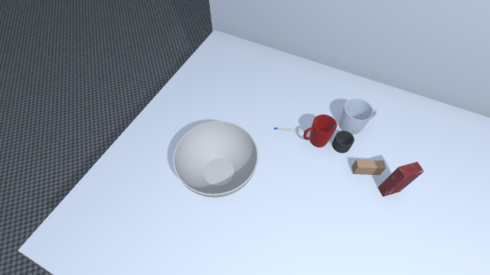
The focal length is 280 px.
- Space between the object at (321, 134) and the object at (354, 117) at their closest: 2.3 in
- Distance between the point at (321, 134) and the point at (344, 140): 5.7 in
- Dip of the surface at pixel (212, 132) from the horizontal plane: 65 deg
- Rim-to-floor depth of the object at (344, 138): 1.8 in
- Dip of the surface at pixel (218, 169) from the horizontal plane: 0 deg
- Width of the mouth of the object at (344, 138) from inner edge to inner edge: 2.2 in
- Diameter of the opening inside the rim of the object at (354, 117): 3.7 in
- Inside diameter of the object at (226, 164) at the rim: 9.8 in
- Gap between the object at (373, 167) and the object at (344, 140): 2.2 in
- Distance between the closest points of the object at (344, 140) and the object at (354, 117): 1.0 in
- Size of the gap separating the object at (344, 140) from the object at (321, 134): 0.5 in
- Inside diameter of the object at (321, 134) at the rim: 2.7 in
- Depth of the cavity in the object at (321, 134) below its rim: 3.7 in
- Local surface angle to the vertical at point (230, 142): 38 deg
